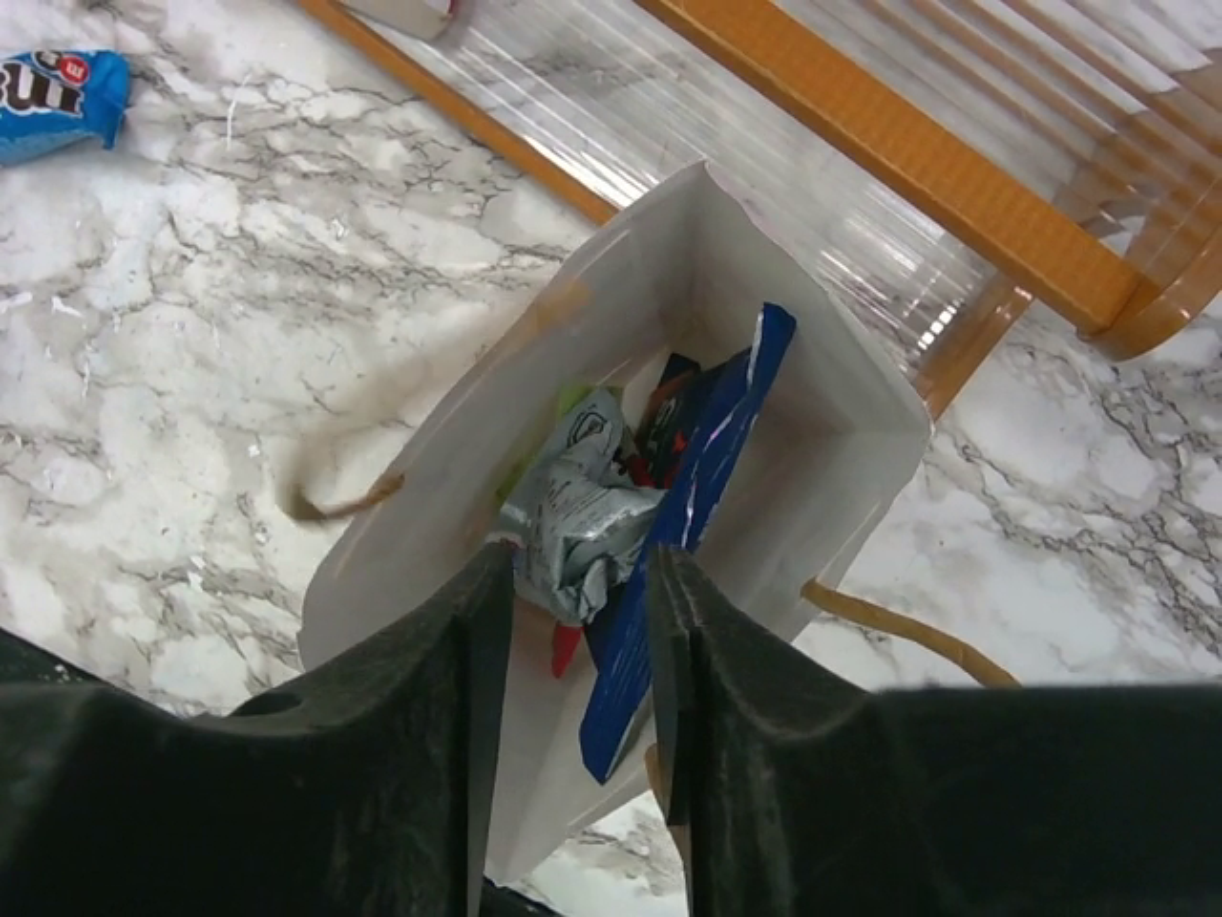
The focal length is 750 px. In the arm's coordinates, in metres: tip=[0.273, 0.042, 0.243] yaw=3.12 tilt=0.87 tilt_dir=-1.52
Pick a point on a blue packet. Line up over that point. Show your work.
Blue packet: at (62, 96)
Spot straight below the gripper: (613, 515)
Gap right in the picture: about -0.275 m
Gap up in the picture: about 0.195 m
Picture right, in the arm's axes = (cos(yaw), sin(yaw)) = (cos(3.12), sin(3.12)) = (-1.000, 0.022)
Picture up, in the arm's axes = (-sin(yaw), cos(yaw)) = (-0.022, -1.000)
Move = gap right * picture right + gap up * picture up = -0.275 * (-1.000, 0.022) + 0.195 * (-0.022, -1.000) = (0.271, -0.201) m
Target = tip + move = (0.273, 0.042) + (0.271, -0.201) = (0.544, -0.159) m
Distance to move = sqrt(0.271^2 + (-0.201)^2) = 0.337 m
Lined up already (within 0.02 m)? 0.337 >= 0.02, so no
